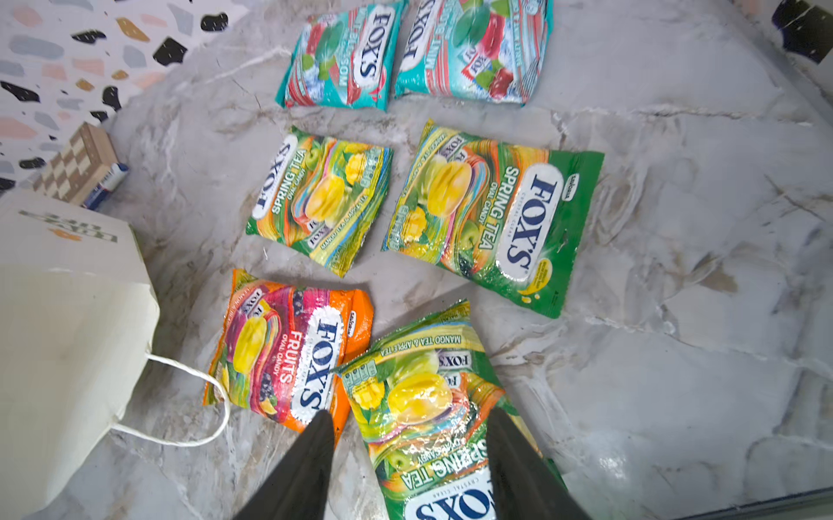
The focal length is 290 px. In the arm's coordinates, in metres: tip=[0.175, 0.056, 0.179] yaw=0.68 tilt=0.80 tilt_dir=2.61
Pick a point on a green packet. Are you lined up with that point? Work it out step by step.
Green packet: pixel (493, 204)
Where the gripper would land if it went straight down: (470, 376)
Gap right in the picture ≈ 0.027 m
Gap up in the picture ≈ 0.129 m
Picture right, in the arm's axes = (cos(yaw), sin(yaw)) = (cos(0.68), sin(0.68)) = (0.778, 0.629)
Picture up, in the arm's axes = (-sin(yaw), cos(yaw)) = (-0.629, 0.778)
Move = gap right × picture right + gap up × picture up = 0.027 × (0.778, 0.629) + 0.129 × (-0.629, 0.778) = (-0.060, 0.117) m
New position = tip + move = (0.175, 0.056) + (-0.060, 0.117) = (0.115, 0.173) m
Distance to move = √((-0.060)² + 0.117²) = 0.131 m
Lined up (within 0.02 m)? 0.131 ≥ 0.02, so no
